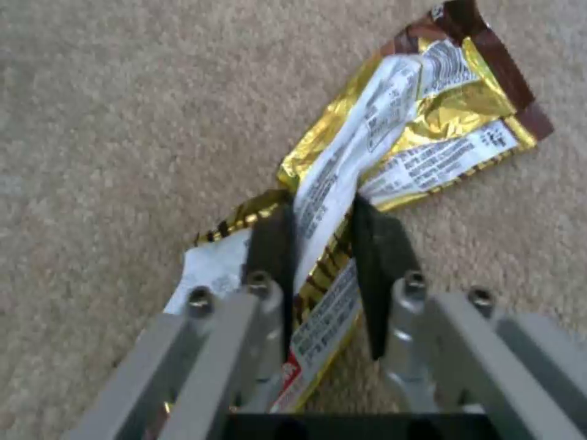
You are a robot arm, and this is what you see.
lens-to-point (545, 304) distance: 0.124 metres.
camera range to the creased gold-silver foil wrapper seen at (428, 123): 0.128 metres.
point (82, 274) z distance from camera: 0.110 metres.
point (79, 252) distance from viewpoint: 0.112 metres.
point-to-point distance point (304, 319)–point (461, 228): 0.078 metres.
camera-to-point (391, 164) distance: 0.124 metres.
